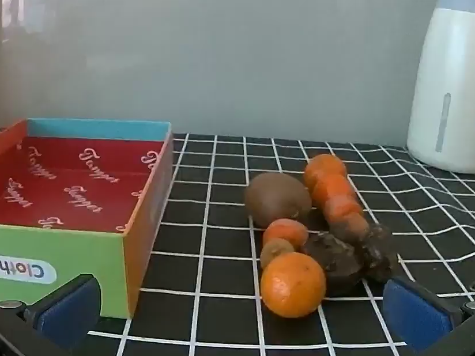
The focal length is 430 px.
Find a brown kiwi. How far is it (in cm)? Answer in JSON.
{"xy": [274, 196], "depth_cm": 34.4}
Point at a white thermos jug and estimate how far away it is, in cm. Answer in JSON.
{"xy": [460, 93], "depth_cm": 49.3}
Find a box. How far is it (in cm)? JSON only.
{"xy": [53, 202], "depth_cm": 37.0}
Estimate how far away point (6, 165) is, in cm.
38.4
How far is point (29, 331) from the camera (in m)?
0.079
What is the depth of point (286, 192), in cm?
34.7
